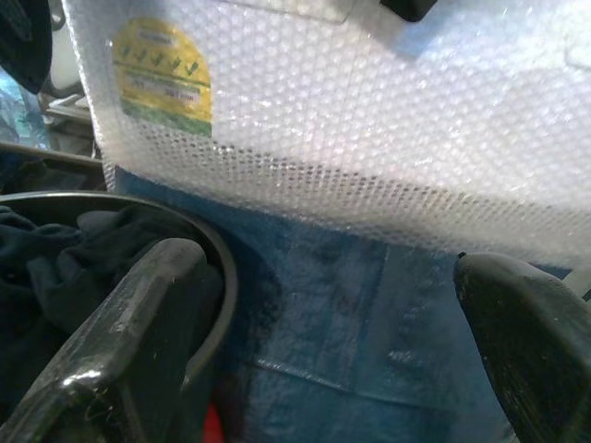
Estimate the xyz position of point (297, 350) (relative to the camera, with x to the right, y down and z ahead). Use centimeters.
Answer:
(-0.1, 15.0, 43.0)

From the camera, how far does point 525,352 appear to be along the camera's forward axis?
7.0 cm

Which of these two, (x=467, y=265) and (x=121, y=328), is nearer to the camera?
(x=121, y=328)

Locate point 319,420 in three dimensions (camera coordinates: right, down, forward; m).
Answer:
(0.027, 0.251, 0.464)

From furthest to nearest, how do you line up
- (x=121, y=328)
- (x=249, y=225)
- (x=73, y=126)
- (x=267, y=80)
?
(x=73, y=126)
(x=249, y=225)
(x=267, y=80)
(x=121, y=328)

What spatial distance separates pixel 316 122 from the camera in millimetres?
286

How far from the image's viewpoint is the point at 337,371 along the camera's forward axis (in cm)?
43.2

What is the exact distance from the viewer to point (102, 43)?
292 mm

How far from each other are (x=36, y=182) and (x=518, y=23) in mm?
612

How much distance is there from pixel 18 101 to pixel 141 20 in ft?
1.83

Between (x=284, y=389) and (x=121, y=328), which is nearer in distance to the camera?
(x=121, y=328)

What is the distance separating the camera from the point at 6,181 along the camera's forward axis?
0.54 meters

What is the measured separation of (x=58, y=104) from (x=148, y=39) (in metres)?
0.46

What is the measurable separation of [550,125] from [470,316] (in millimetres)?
240

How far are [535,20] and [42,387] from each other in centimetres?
29.8

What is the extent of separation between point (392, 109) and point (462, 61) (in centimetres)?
5.3

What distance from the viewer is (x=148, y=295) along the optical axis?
0.223 ft

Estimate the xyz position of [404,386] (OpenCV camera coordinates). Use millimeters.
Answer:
(124, 194, 433)

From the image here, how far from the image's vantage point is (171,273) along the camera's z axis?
0.249ft

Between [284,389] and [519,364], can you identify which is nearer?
[519,364]

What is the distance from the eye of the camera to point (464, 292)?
3.75 inches

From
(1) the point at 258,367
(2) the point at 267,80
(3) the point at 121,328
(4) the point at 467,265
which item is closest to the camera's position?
(3) the point at 121,328

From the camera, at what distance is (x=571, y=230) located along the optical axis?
1.077 ft
